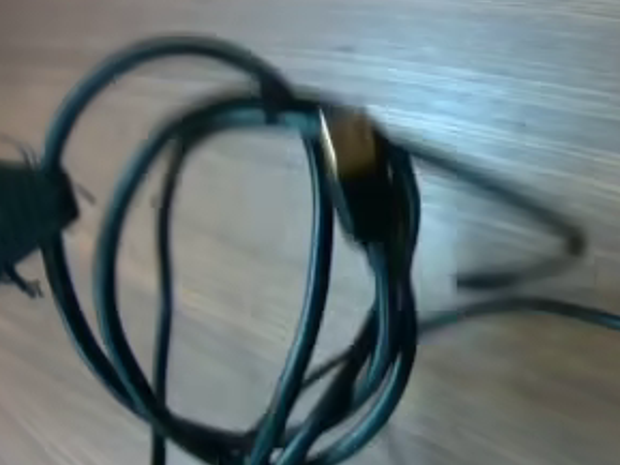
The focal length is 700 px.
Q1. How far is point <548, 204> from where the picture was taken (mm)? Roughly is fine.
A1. 297

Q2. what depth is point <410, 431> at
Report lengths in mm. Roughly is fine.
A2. 331

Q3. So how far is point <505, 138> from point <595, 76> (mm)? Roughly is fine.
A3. 49

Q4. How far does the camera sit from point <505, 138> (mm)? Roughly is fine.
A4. 315

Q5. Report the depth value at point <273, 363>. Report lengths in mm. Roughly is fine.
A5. 396

